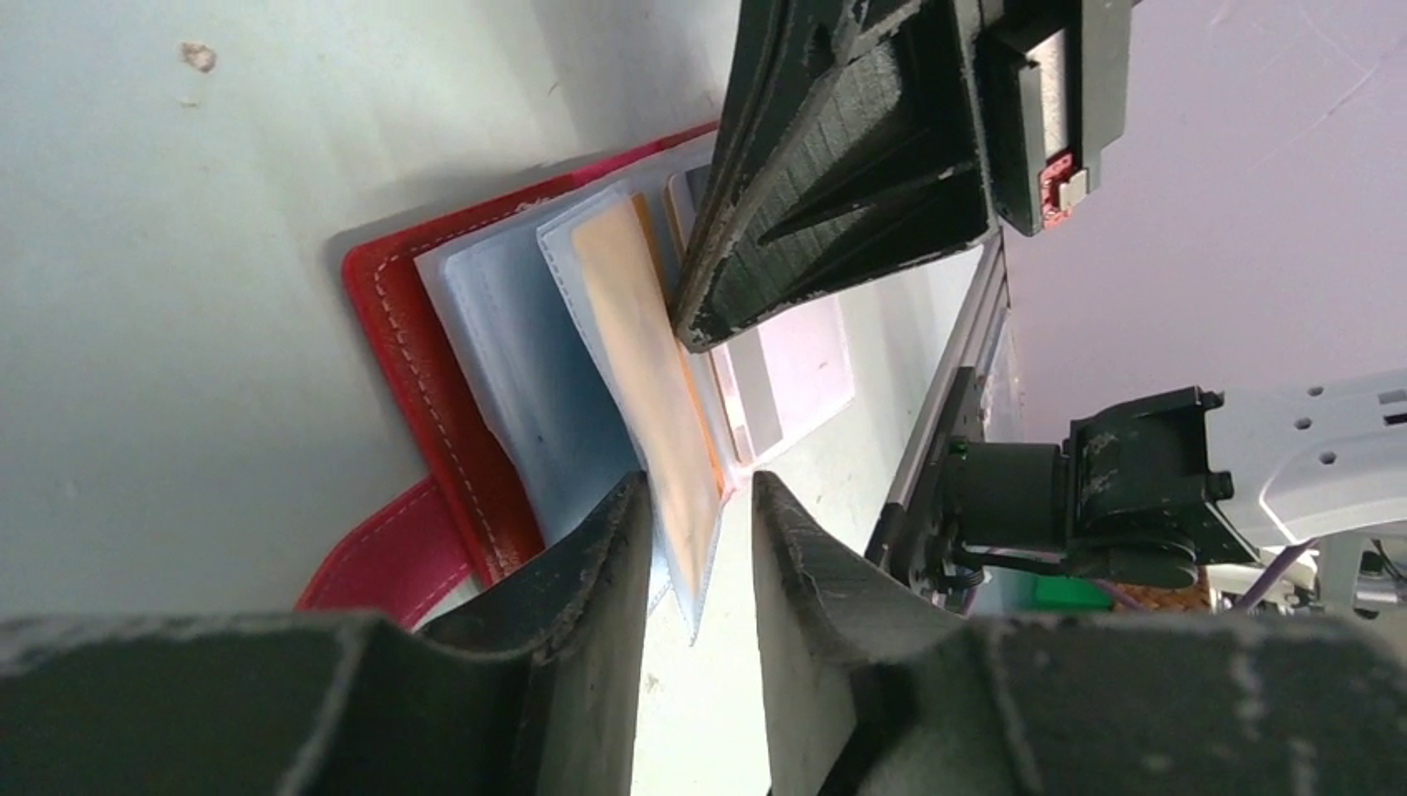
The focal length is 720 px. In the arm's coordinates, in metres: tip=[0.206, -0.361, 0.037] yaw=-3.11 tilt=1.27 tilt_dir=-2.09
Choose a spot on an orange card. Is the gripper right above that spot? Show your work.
Orange card: at (639, 332)
Going straight down, the gripper lands at: (583, 482)
Gap right in the image ~ 0.002 m
Gap up in the image ~ 0.035 m
Image right, in the arm's axes = (cos(yaw), sin(yaw)) = (cos(-3.11), sin(-3.11)) = (-1.000, -0.032)
Image up, in the arm's axes = (-sin(yaw), cos(yaw)) = (0.032, -1.000)
Move = gap right * image right + gap up * image up = 0.002 * (-1.000, -0.032) + 0.035 * (0.032, -1.000) = (-0.001, -0.035) m
Target = tip + move = (0.206, -0.361) + (-0.001, -0.035) = (0.205, -0.396) m
Distance to move = sqrt((-0.001)**2 + (-0.035)**2) = 0.035 m
Lined up (within 0.02 m)? 0.035 >= 0.02, so no
